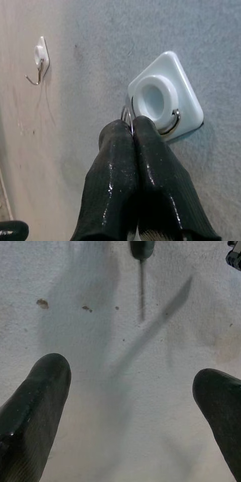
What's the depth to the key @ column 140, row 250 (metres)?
Around 0.16 m.
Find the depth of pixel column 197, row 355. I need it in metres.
Around 0.25 m.
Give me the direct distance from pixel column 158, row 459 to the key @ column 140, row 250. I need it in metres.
Around 0.33 m.
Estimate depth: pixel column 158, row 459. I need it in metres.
Around 0.35 m.
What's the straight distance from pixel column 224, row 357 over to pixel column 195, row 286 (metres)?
Around 0.12 m.
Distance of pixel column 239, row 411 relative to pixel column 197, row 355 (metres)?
Around 0.19 m.
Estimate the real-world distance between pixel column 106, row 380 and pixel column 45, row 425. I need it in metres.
Around 0.16 m.
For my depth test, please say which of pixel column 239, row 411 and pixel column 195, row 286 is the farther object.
Pixel column 195, row 286.
